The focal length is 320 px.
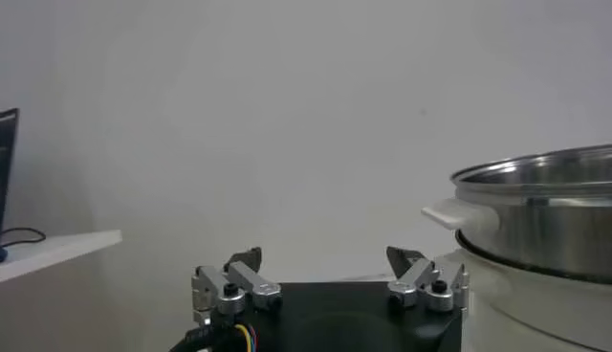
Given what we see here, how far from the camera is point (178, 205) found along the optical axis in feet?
2.26

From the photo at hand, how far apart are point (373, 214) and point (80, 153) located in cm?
65.8

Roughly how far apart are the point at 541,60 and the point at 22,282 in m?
1.23

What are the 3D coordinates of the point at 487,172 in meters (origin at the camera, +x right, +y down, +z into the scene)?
(0.252, -0.009, 0.441)

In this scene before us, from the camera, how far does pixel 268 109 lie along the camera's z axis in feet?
2.15

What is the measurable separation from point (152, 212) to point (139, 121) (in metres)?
0.20

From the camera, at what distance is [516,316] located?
289mm

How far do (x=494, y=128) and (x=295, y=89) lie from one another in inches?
16.36

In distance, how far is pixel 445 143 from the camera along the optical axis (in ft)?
2.11

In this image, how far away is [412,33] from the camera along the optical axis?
2.053 feet

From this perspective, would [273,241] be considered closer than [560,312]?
No

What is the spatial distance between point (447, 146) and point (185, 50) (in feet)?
1.90

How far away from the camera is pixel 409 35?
0.63m

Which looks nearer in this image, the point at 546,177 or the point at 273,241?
the point at 546,177

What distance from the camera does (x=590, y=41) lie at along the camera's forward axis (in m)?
0.61

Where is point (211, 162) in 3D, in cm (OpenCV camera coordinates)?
(-20.9, -3.6, 67.4)

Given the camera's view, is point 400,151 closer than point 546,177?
No

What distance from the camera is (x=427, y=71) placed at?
63.1 cm

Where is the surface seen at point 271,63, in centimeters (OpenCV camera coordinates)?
(-7.8, -23.8, 64.7)

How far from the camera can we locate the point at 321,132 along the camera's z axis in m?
0.66

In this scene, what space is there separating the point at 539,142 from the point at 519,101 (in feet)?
0.30

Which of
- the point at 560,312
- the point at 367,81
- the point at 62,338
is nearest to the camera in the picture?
the point at 560,312

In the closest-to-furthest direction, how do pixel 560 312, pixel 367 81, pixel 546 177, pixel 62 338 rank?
1. pixel 560 312
2. pixel 546 177
3. pixel 367 81
4. pixel 62 338
